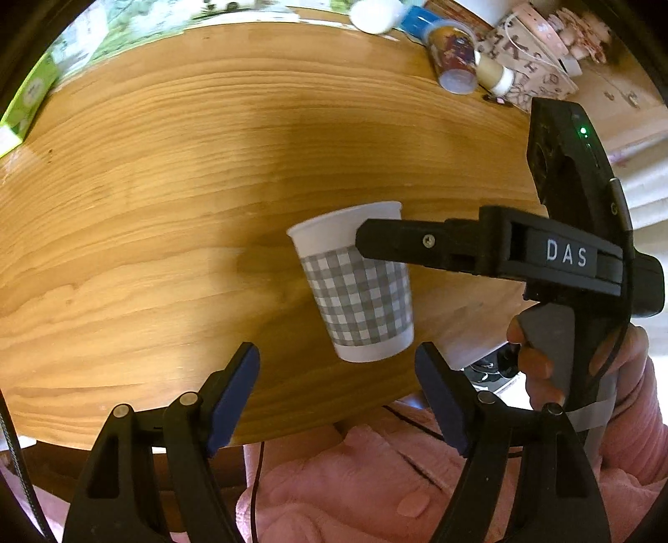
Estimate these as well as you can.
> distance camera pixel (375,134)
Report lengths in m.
about 0.211 m
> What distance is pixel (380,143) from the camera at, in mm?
about 211 mm
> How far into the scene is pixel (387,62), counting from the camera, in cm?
about 23.3 cm
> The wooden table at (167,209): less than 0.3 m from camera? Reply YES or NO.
YES
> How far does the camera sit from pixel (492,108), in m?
about 0.297 m
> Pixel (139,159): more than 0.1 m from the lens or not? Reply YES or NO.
YES
